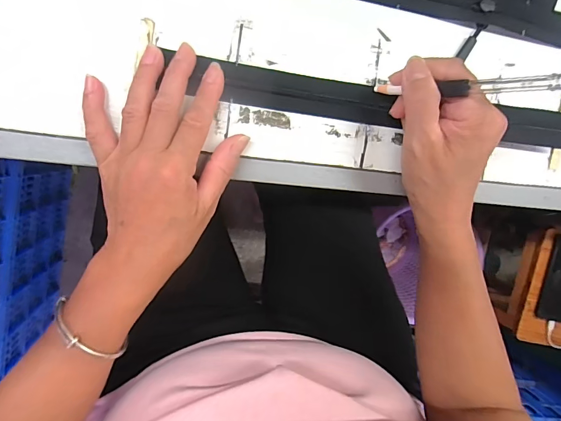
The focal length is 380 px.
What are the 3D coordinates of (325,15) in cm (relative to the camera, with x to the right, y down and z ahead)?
(3.6, -15.7, 29.0)

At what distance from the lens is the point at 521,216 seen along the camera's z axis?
31.30 inches

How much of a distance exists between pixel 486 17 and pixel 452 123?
127 mm

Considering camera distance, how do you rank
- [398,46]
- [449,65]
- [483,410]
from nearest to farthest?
1. [449,65]
2. [398,46]
3. [483,410]

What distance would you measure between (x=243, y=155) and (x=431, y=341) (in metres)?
0.237

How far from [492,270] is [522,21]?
104.1 cm

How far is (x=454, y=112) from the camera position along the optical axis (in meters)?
0.252

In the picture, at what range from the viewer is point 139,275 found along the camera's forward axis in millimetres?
272

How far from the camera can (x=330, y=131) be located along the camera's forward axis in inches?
12.07

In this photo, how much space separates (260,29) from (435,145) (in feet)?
0.518

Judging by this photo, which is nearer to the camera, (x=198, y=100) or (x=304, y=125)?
(x=198, y=100)

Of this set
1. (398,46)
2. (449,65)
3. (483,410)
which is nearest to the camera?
(449,65)

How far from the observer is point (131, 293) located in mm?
277

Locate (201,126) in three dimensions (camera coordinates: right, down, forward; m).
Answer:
(-0.057, -0.061, 0.264)

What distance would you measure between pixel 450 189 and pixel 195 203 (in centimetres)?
18.2

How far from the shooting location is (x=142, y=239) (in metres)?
0.264

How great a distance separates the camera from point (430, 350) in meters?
0.353

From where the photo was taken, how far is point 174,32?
10.69 inches

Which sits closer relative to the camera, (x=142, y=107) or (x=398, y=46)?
(x=142, y=107)

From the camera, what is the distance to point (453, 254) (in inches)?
11.64

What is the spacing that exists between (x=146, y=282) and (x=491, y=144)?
25.9 centimetres

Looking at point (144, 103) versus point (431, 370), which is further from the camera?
point (431, 370)

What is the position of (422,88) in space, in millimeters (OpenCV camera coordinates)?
(97, -84, 252)
